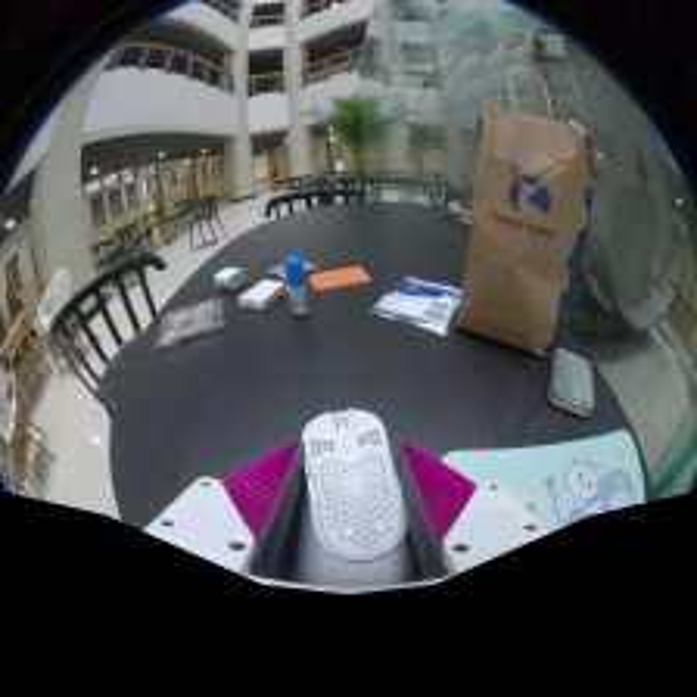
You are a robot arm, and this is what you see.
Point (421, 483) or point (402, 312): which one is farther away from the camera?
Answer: Point (402, 312).
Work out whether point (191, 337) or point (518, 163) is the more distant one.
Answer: Point (191, 337), by depth.
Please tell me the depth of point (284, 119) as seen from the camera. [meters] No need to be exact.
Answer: 5.08m or so.
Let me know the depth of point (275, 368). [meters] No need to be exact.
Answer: It's about 0.29m away.
